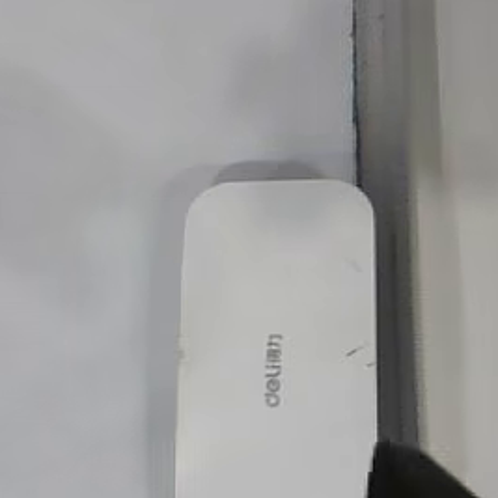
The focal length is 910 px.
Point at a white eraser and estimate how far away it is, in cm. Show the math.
Pixel: (276, 422)
Edges: (178, 389), (375, 389)
Span in the image = 375 − 178 = 197 px
True span ≈ 6.1 cm
Depth = focal length × true span ÷ span in the image = 910 × 6.1 ÷ 197 = 28.2 cm
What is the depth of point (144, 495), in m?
0.321
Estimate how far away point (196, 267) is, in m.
0.301
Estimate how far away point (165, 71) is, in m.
0.353
